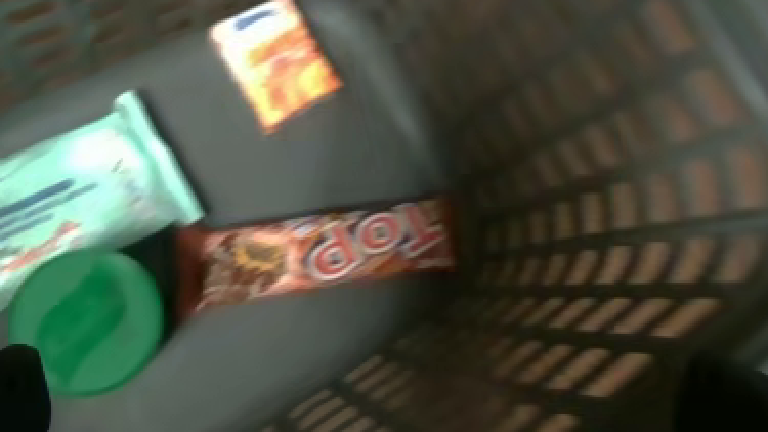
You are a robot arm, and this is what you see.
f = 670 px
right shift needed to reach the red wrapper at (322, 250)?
No
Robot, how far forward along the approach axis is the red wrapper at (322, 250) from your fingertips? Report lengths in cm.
26.5 cm
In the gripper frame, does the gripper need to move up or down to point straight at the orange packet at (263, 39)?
Down
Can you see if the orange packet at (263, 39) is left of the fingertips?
Yes
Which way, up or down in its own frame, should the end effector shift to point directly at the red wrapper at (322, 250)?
Down
